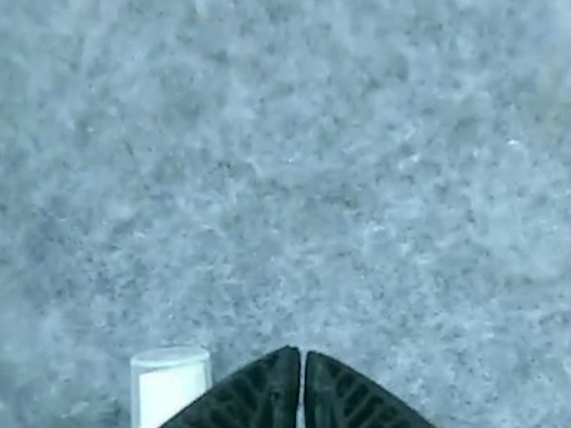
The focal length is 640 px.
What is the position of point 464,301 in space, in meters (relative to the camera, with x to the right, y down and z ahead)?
(0.039, 0.019, 0.137)

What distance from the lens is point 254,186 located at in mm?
144

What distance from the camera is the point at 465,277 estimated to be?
0.448 ft

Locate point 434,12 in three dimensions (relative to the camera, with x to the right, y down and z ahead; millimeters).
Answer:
(31, -42, 135)

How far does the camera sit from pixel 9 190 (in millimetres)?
156

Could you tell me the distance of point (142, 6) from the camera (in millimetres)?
147

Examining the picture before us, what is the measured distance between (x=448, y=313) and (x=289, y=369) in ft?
0.131

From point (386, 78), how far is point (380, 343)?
5.8cm

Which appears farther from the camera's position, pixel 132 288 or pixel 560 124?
pixel 132 288

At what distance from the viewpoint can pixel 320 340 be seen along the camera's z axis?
14.4 centimetres

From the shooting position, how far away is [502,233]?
13.4 centimetres

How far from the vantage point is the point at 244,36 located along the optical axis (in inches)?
5.63

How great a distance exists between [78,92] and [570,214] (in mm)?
112

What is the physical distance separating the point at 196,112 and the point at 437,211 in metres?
0.058

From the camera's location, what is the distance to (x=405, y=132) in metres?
0.137

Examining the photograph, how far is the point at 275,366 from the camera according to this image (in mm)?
120

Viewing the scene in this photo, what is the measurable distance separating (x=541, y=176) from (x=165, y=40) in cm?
8.7

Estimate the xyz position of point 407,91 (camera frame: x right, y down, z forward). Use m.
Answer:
(0.026, -0.026, 0.137)

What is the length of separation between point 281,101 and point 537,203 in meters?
0.060
